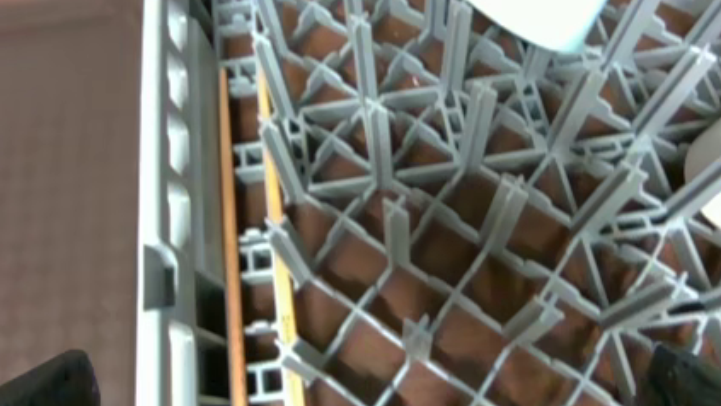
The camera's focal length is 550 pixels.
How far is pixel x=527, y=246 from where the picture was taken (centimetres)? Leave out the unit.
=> 32.0
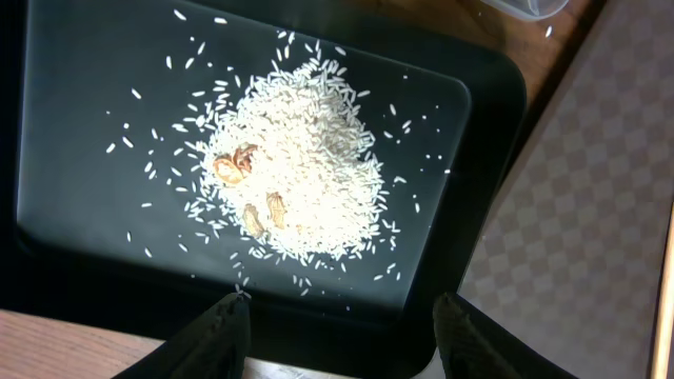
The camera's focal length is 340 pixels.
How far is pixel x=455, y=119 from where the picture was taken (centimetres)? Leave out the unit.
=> 20.0
